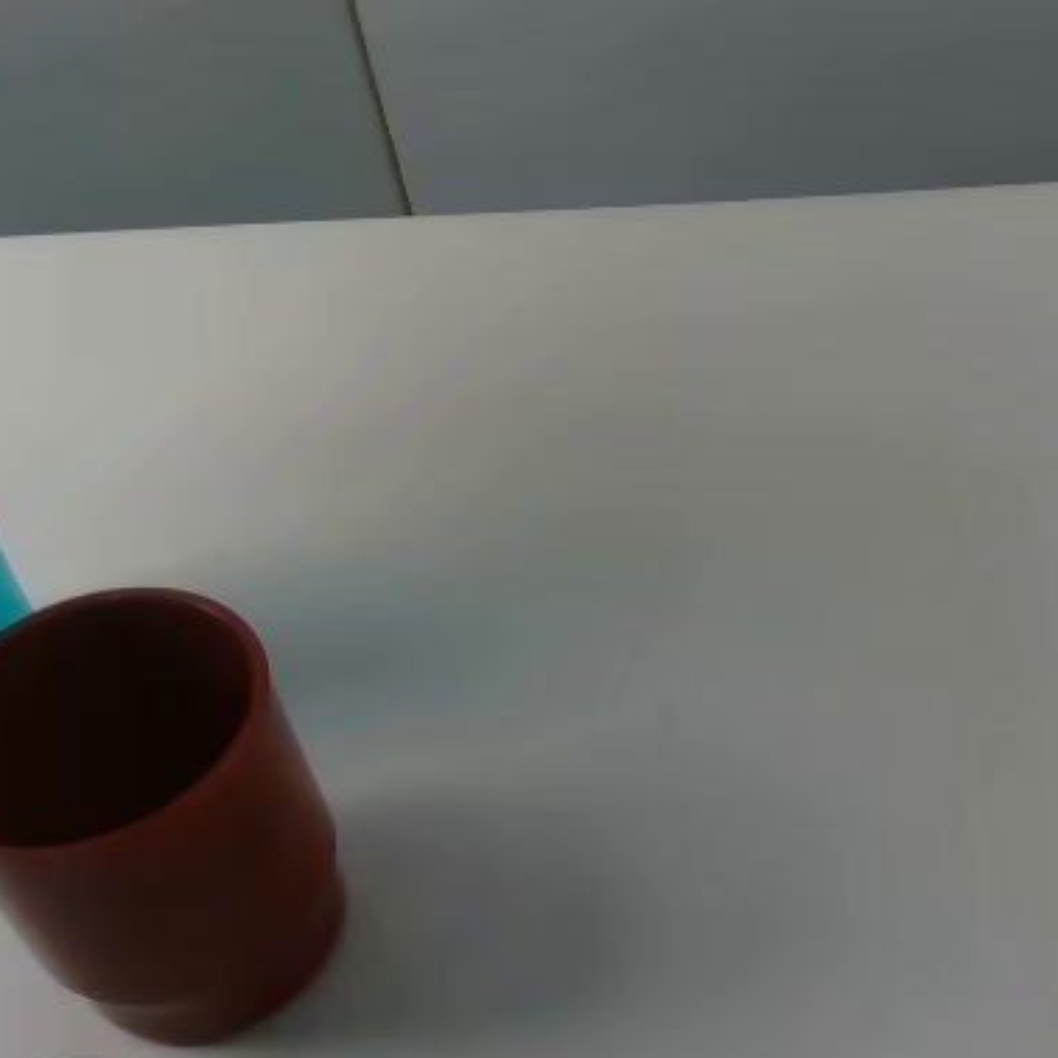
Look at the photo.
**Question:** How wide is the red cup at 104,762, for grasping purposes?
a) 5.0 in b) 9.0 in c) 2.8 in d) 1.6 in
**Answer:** c) 2.8 in

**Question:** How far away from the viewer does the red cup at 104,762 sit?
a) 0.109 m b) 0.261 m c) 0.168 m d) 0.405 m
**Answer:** d) 0.405 m

